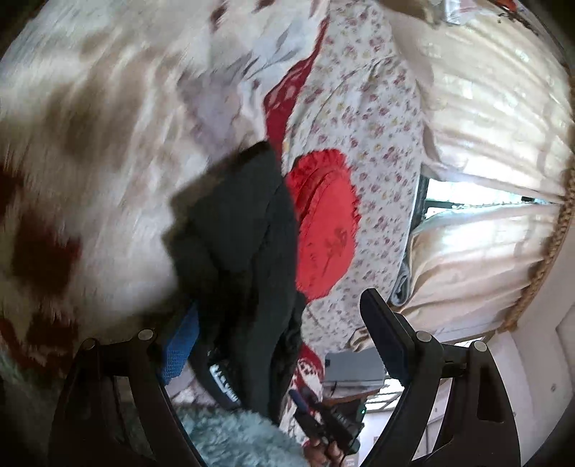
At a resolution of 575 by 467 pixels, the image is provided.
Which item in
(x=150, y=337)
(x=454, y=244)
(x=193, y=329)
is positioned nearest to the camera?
(x=150, y=337)

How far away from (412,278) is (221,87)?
1.300 m

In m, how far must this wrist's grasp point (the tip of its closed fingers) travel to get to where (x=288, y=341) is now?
0.163

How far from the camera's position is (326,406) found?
311 mm

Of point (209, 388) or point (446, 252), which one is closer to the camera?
point (209, 388)

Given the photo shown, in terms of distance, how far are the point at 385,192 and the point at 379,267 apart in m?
0.358

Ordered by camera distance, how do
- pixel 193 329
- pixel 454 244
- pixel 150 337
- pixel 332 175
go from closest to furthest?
pixel 150 337 → pixel 193 329 → pixel 332 175 → pixel 454 244

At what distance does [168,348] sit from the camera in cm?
6.7

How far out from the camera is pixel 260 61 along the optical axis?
0.563 ft

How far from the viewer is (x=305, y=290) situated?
1.823 feet

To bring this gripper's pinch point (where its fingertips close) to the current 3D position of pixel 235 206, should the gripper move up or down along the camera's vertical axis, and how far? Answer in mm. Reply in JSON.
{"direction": "up", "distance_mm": 50}

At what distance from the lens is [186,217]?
0.110 metres

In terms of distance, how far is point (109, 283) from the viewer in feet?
0.220

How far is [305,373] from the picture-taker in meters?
0.840

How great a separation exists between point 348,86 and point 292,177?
331 millimetres

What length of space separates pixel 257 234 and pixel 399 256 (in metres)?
0.975

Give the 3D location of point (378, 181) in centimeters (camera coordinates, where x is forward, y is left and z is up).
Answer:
(69.6, -32.0, 18.5)

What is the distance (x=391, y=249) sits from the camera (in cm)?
87.9

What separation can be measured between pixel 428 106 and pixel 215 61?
1.066 metres

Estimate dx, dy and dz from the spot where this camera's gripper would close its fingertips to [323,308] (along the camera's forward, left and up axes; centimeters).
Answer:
(79.6, -17.2, -28.7)

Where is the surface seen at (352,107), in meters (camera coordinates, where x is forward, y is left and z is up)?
(0.567, -0.203, 0.383)

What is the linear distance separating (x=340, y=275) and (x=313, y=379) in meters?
0.550

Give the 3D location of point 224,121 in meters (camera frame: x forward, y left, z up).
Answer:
(0.149, 0.046, 0.086)

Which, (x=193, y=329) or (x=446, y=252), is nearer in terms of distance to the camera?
(x=193, y=329)

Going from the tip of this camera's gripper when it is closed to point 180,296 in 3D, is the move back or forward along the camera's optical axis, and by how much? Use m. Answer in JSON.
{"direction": "back", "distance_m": 0.023}

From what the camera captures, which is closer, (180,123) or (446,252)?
(180,123)

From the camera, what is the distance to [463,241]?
1.024 meters
